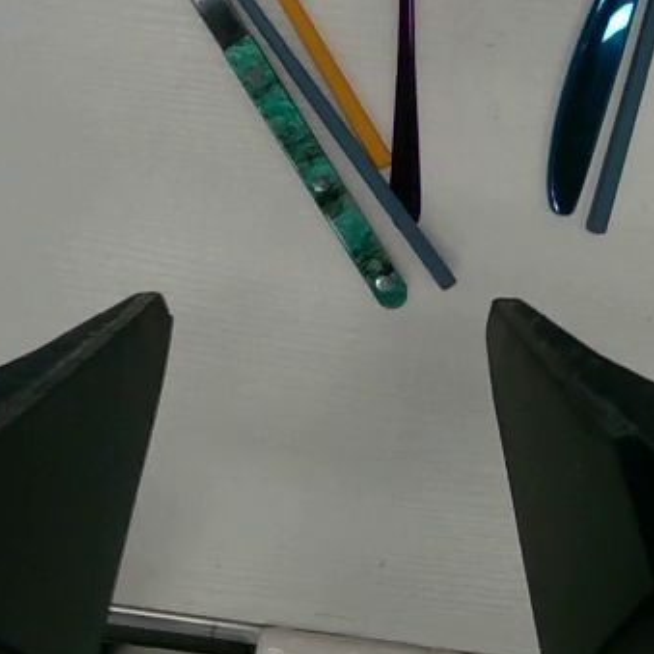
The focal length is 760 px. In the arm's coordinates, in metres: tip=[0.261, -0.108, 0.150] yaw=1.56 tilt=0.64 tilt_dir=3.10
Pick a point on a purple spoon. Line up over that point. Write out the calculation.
Purple spoon: at (406, 147)
Where the gripper would land: (331, 188)
Error right in the picture ≈ 0.027 m
Error up in the picture ≈ 0.014 m
Picture right, in the arm's axes = (cos(yaw), sin(yaw)) = (cos(1.56), sin(1.56)) = (0.011, 1.000)
Picture up, in the arm's axes = (-sin(yaw), cos(yaw)) = (-1.000, 0.011)
Move = error right * picture right + error up * picture up = 0.027 * (0.011, 1.000) + 0.014 * (-1.000, 0.011) = (-0.014, 0.027) m
Goal = tip + move = (0.261, -0.108) + (-0.014, 0.027) = (0.247, -0.081) m
Distance to move = sqrt((-0.014)^2 + 0.027^2) = 0.030 m
Already lined up (within 0.02 m)? 0.030 >= 0.02, so no
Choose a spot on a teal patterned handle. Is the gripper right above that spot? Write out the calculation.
Teal patterned handle: at (247, 58)
Where the gripper would land: (331, 188)
Error right in the picture ≈ -0.029 m
Error up in the picture ≈ 0.047 m
Picture right, in the arm's axes = (cos(yaw), sin(yaw)) = (cos(1.56), sin(1.56)) = (0.011, 1.000)
Picture up, in the arm's axes = (-sin(yaw), cos(yaw)) = (-1.000, 0.011)
Move = error right * picture right + error up * picture up = -0.029 * (0.011, 1.000) + 0.047 * (-1.000, 0.011) = (-0.047, -0.028) m
Goal = tip + move = (0.261, -0.108) + (-0.047, -0.028) = (0.214, -0.136) m
Distance to move = sqrt((-0.047)^2 + (-0.028)^2) = 0.055 m
Lined up (within 0.02 m)? 0.055 >= 0.02, so no
